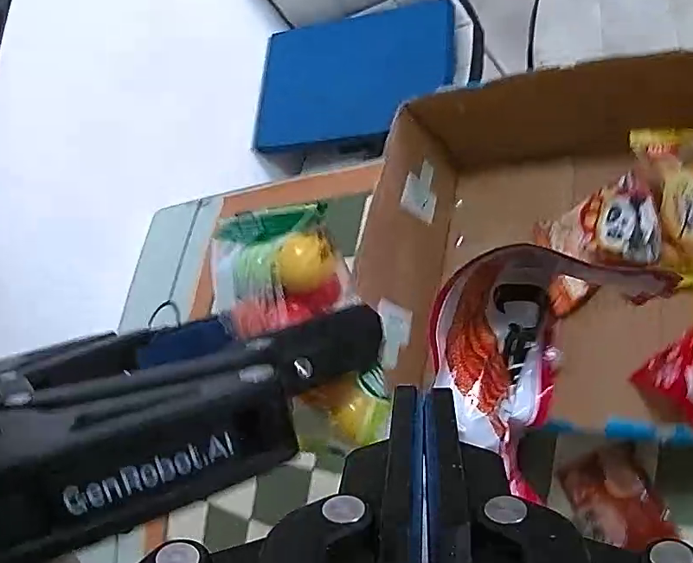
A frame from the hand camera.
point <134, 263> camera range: 967 millimeters
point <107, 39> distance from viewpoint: 885 millimeters
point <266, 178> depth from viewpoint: 1223 millimeters
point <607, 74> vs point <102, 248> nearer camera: Point <607, 74>
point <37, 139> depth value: 802 millimeters
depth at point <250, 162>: 1187 millimeters
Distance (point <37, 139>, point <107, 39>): 245 millimeters
